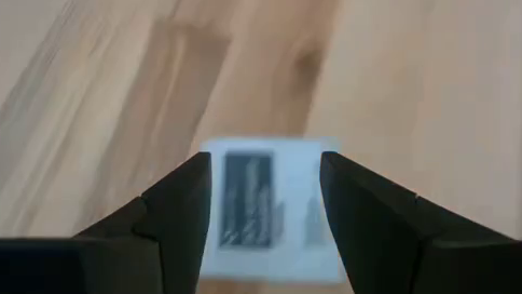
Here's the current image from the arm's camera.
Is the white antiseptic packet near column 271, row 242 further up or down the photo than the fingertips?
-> Down.
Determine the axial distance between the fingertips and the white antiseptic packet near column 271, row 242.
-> 0.013 meters.
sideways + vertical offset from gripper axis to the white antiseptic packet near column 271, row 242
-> Right 0.003 meters and down 0.040 meters.
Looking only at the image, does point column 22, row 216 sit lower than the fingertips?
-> Yes.
